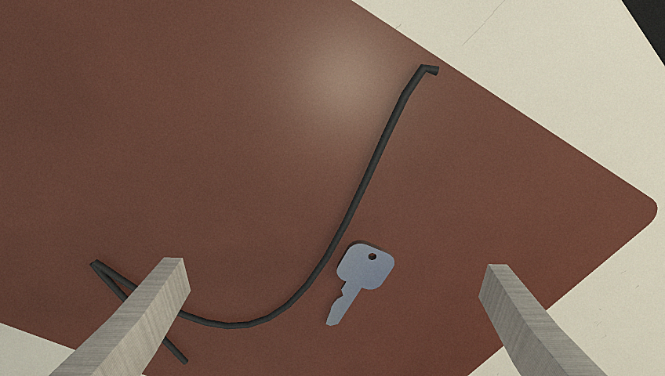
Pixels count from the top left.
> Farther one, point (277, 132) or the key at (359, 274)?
The key at (359, 274).
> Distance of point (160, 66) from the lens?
Around 12.0 cm.
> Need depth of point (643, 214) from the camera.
Around 13.8 cm.
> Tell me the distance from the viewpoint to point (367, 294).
Around 16.4 cm.
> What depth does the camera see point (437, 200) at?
Around 13.9 cm.
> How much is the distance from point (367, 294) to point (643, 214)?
Around 12.8 cm.
